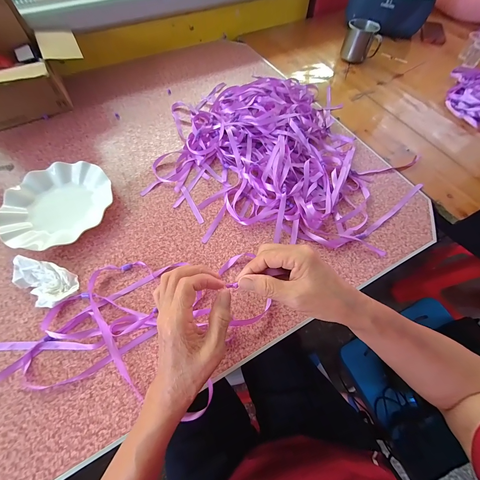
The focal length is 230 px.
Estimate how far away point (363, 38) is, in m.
0.646
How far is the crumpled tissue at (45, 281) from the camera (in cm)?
35.1
